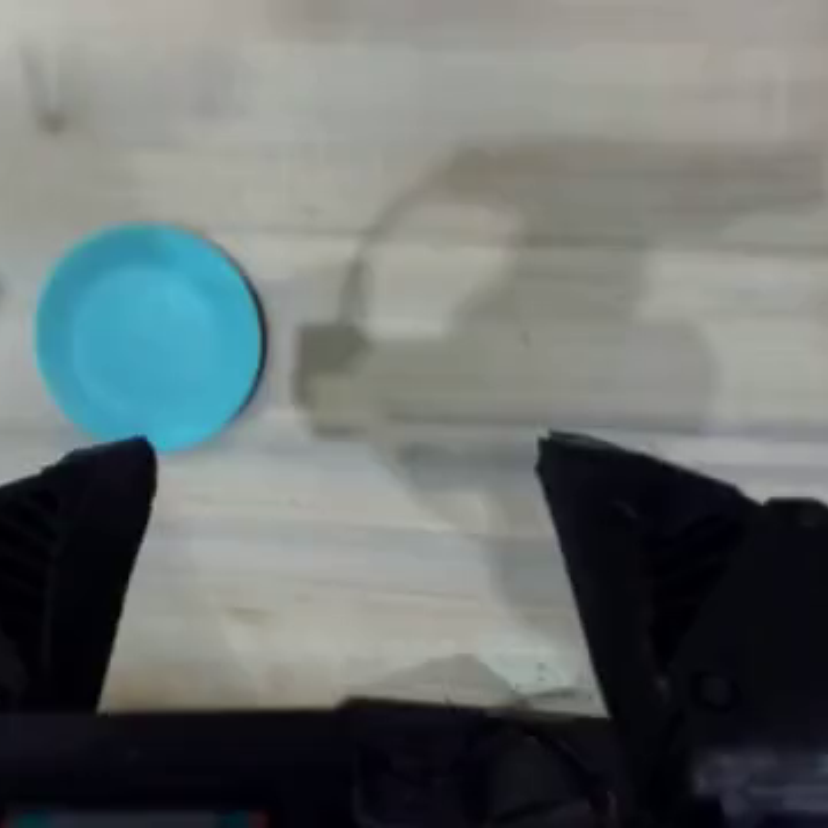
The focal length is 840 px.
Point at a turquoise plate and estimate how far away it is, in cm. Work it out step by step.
Location: (150, 334)
Opposite edges: (35, 336), (265, 336)
Size in the image = 265 − 35 = 230 px
Actual size ≈ 11.7 cm
Depth = focal length × actual size / size in the image = 840 × 11.7 / 230 = 42.7 cm
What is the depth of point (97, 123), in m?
0.406
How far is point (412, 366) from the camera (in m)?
0.414
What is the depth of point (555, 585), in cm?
42.9
